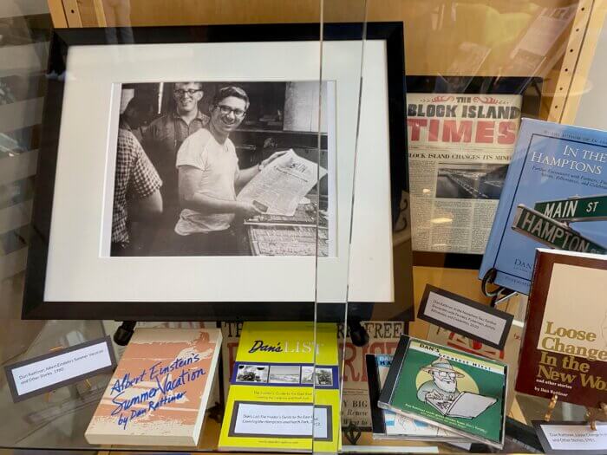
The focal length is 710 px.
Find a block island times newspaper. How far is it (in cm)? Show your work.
Position in the image: (459, 165)
Endpoints: (445, 252), (471, 94)
Apparent span = sqrt((471 - 445)^2 + (252 - 94)^2) = 160 px
Physical span ≈ 24.5 cm
Depth = focal length * physical span / apparent span = 710 * 24.5 / 160 = 108.7 cm
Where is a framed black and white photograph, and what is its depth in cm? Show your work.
Position in the image: (218, 171)
Endpoints: (33, 215), (402, 129)
Apparent span = sqrt((402 - 33)^2 + (215 - 129)^2) = 379 px
Physical span ≈ 54.5 cm
Depth = focal length * physical span / apparent span = 710 * 54.5 / 379 = 102.1 cm
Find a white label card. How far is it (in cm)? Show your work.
Position in the image: (60, 368)
Endpoints: (9, 385), (113, 351)
Apparent span = sqrt((113 - 9)^2 + (385 - 351)^2) = 109 px
Physical span ≈ 14.7 cm
Depth = focal length * physical span / apparent span = 710 * 14.7 / 109 = 95.8 cm
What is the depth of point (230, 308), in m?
0.985
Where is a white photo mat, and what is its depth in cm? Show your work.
Position in the image: (221, 274)
Endpoints: (55, 188), (403, 152)
Apparent span = sqrt((403 - 55)^2 + (188 - 152)^2) = 350 px
Physical span ≈ 49.7 cm
Depth = focal length * physical span / apparent span = 710 * 49.7 / 350 = 100.8 cm
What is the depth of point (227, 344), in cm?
102.2
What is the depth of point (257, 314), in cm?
98.8
